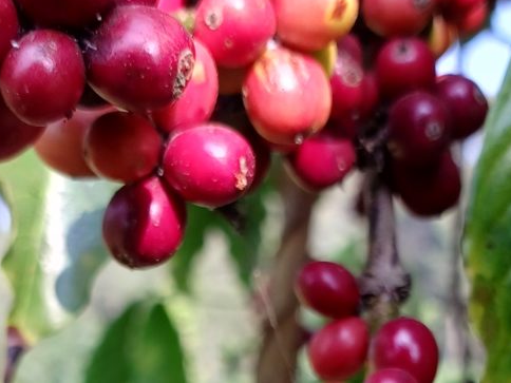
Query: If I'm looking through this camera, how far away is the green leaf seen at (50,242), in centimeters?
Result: 24.4 cm
